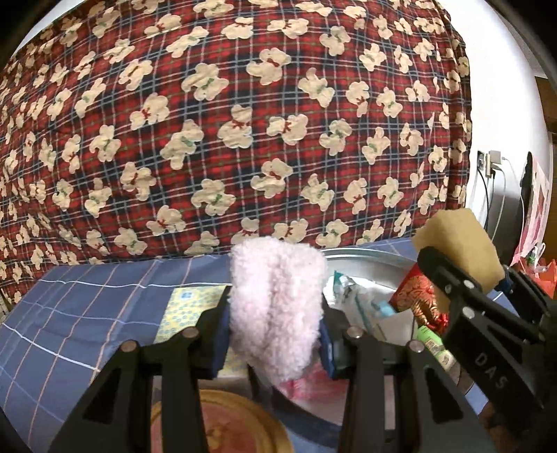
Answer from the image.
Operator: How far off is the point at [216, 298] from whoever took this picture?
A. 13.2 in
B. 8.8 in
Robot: B
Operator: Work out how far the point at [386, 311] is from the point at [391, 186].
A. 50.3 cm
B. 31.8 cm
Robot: B
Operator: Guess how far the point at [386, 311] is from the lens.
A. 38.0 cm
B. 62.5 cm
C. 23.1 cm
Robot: C
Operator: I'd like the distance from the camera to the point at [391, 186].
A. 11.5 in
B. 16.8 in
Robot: B
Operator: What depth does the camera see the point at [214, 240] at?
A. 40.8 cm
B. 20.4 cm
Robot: A
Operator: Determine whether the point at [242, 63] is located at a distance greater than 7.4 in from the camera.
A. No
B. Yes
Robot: B
